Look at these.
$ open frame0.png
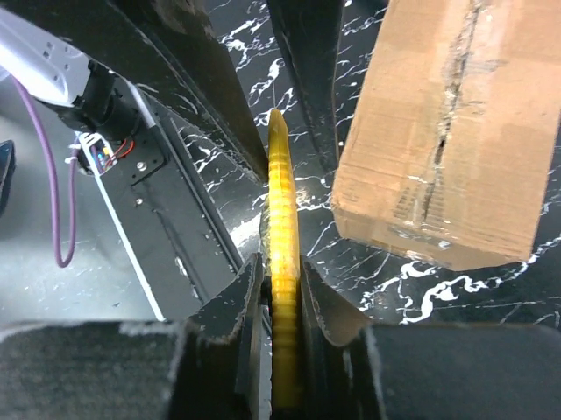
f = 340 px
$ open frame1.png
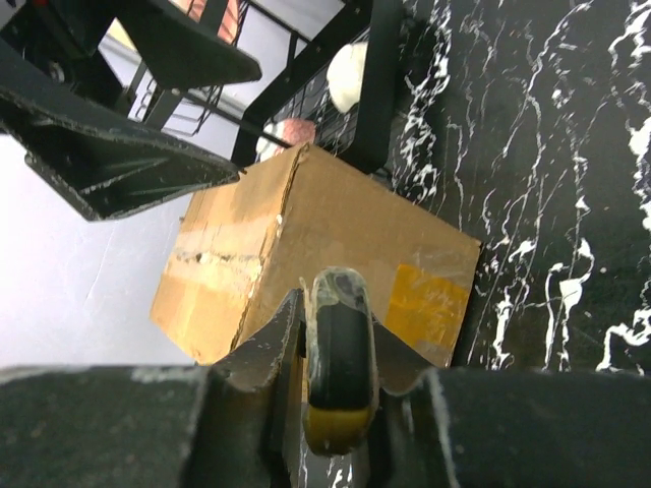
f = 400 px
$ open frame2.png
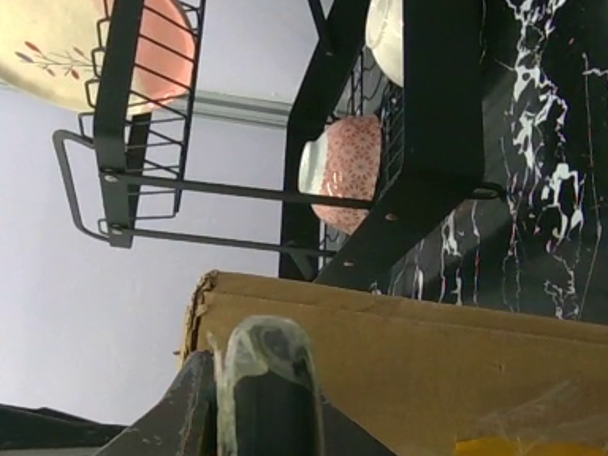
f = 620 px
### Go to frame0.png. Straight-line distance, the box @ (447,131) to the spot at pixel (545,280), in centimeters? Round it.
25

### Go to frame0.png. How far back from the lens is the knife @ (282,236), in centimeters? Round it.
11

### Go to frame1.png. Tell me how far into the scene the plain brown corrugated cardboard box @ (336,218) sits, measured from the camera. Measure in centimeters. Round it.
25

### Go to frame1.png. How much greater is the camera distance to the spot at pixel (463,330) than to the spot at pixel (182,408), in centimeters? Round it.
28

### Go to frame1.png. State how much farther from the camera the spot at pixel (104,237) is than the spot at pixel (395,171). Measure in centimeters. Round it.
30

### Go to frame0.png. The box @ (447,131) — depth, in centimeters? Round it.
27

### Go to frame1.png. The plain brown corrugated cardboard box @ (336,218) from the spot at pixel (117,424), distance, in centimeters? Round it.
22

